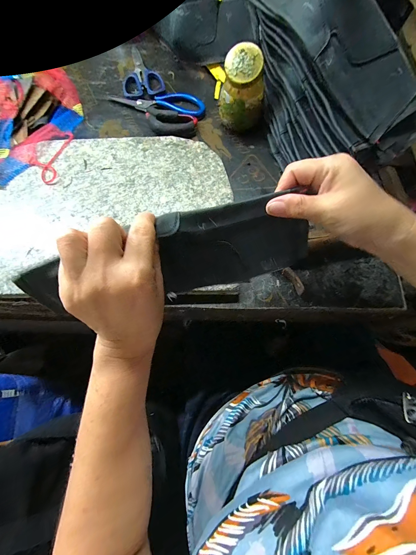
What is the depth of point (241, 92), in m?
0.349
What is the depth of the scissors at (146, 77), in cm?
49.2
